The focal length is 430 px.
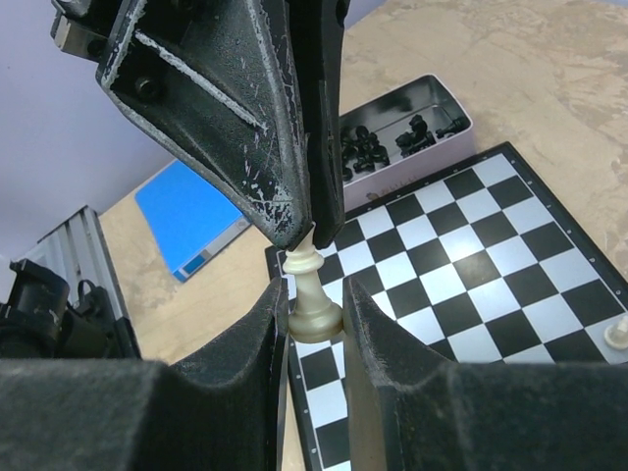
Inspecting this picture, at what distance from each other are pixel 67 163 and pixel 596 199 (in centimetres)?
68.1

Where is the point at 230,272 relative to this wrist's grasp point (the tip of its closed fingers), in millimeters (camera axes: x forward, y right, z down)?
(352, -99, 26)

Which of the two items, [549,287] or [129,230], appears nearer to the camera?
[549,287]

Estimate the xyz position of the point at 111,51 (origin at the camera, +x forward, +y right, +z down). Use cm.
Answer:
(13.3, -6.3, -5.7)

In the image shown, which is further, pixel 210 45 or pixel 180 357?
pixel 180 357

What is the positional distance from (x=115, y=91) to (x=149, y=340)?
0.41 meters

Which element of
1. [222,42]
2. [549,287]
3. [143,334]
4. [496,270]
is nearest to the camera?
[222,42]

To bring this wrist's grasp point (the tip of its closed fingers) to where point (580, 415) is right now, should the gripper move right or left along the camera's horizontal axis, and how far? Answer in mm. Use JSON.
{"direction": "right", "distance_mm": 19}

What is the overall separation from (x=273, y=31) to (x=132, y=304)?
1.612 feet

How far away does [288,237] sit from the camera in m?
0.12

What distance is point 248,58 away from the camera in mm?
122

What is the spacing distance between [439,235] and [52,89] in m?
0.54

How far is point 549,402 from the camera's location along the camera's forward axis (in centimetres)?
3.1

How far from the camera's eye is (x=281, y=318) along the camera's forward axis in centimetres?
10.2

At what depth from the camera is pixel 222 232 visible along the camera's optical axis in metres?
0.52

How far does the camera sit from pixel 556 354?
30.7 cm

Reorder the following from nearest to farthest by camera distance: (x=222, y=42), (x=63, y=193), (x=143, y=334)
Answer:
1. (x=222, y=42)
2. (x=143, y=334)
3. (x=63, y=193)

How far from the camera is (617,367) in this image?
33 millimetres

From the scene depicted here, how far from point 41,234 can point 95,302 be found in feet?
0.76

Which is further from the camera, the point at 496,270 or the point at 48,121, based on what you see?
the point at 48,121

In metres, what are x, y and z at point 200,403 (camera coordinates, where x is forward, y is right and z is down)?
(0.040, -0.011, 0.016)

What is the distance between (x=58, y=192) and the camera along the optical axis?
66.0cm

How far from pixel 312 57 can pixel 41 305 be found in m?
0.39

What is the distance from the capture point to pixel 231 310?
469 millimetres

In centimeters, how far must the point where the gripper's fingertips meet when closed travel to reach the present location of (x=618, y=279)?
28.9

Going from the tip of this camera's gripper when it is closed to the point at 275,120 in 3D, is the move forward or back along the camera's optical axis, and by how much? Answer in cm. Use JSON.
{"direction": "back", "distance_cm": 3.0}

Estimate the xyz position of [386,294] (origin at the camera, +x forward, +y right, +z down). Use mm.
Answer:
(387, 66, 54)
